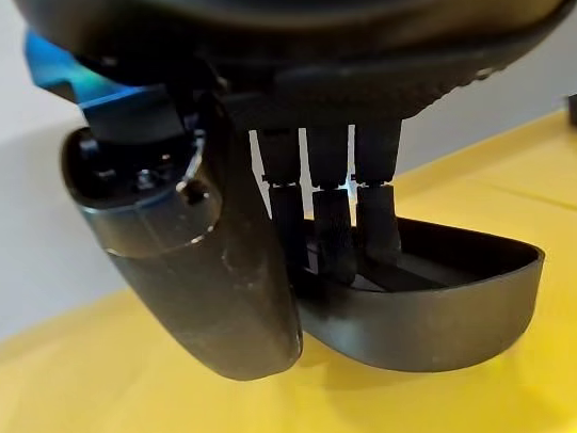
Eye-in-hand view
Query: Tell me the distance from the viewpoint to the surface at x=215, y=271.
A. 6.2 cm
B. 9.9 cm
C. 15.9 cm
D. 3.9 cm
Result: A
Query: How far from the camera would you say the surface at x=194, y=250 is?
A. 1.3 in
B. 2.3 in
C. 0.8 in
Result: B
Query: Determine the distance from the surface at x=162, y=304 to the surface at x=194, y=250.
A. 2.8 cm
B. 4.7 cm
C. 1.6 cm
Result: C
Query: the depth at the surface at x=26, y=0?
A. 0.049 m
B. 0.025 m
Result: A
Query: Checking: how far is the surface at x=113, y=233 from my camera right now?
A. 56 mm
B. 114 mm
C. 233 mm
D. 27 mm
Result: A
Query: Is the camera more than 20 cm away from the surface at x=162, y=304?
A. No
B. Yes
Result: A
